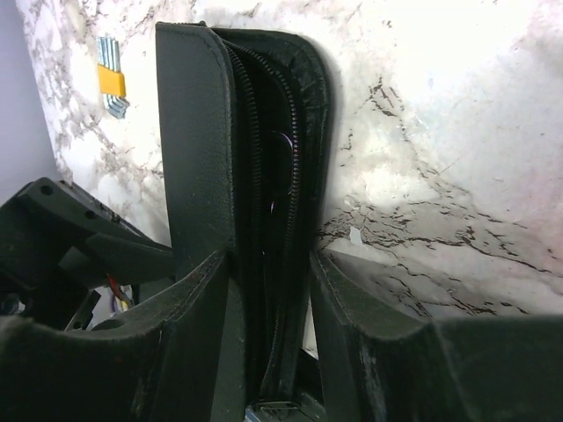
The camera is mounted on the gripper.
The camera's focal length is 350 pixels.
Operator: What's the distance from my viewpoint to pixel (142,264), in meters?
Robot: 0.251 m, roughly.
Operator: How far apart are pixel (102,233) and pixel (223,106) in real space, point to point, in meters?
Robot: ~0.159 m
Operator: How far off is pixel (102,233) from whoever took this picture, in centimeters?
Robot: Maybe 23.8 cm.
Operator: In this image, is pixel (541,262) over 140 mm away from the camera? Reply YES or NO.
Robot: NO.
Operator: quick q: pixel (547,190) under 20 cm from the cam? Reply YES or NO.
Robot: YES.
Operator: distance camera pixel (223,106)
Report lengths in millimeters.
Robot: About 130 mm.
